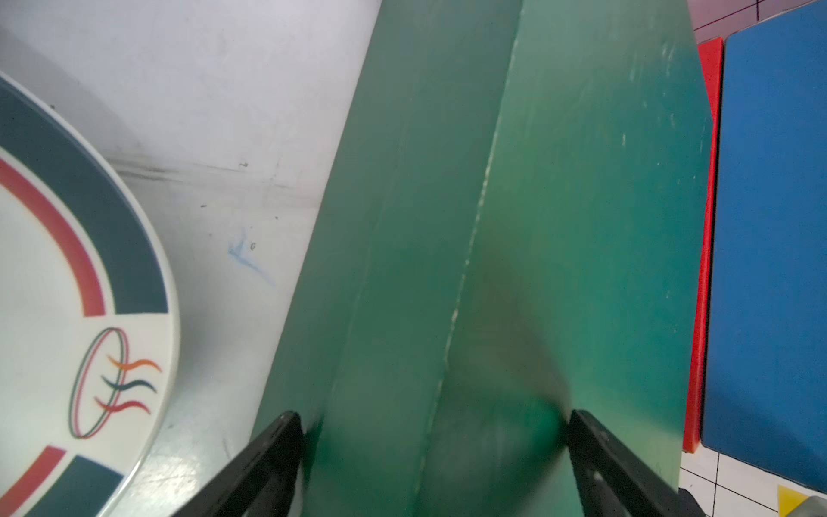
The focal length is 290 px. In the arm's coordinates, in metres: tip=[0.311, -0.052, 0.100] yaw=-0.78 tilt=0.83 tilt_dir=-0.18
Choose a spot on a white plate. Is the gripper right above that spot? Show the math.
White plate: at (87, 289)
Where the gripper would land: (423, 422)
Offset right in the picture: about -0.082 m
Offset up in the picture: about 0.041 m
Picture right, in the arm's axes = (cos(yaw), sin(yaw)) = (cos(-0.78), sin(-0.78)) = (0.711, -0.703)
Picture up, in the arm's axes = (-sin(yaw), cos(yaw)) = (0.703, 0.711)
Move = offset right * picture right + offset up * picture up = -0.082 * (0.711, -0.703) + 0.041 * (0.703, 0.711) = (-0.029, 0.087) m
Goal = tip + move = (0.311, -0.052) + (-0.029, 0.087) = (0.282, 0.035) m
Distance to move = sqrt((-0.029)^2 + 0.087^2) = 0.092 m
Lined up (within 0.02 m)? 0.092 >= 0.02, so no
